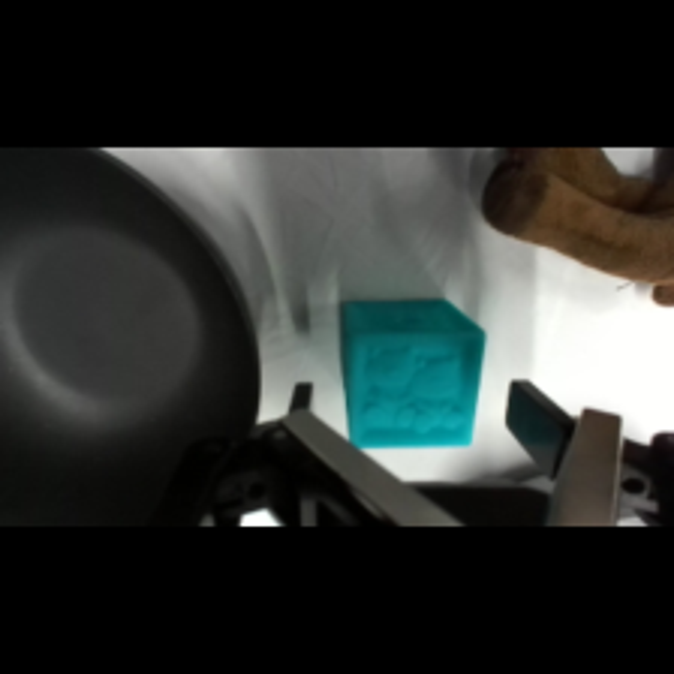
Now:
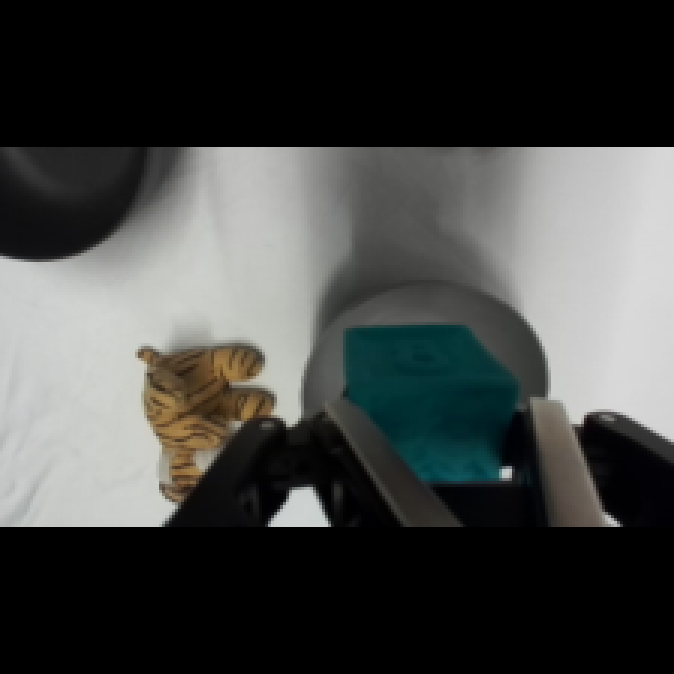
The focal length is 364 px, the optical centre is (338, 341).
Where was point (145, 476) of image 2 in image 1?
out of view
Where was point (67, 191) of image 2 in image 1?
[105, 403]
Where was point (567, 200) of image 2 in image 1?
out of view
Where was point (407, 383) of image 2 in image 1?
moved
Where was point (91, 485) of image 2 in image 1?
out of view
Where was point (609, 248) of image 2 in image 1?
out of view
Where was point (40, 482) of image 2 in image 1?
out of view
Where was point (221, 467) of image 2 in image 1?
on the gripper
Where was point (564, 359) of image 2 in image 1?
out of view
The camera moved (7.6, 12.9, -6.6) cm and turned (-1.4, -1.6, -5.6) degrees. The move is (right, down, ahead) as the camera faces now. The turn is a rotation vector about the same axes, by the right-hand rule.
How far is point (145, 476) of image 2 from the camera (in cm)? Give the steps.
Match in image 1: out of view, so can't triangulate
Estimated depth: about 36.7 cm
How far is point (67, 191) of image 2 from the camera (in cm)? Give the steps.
Match in image 1: (105, 403)
Lens distortion: small
Without the rotation = (105, 403) rotated by (1.4, 1.6, 5.6) degrees = (115, 371)
Parallax in y = 371 - 191 = 180 px
Pixels from centre = 371 - 341 = 30 px
Depth = (focal length * move down - pixels from centre * move ahead) / parallax = (364 * 12.9 - 30 * (-6.6)) / 180 = (4695.6 - (-198)) / 180 = 4893.6 / 180 = 27.2 cm
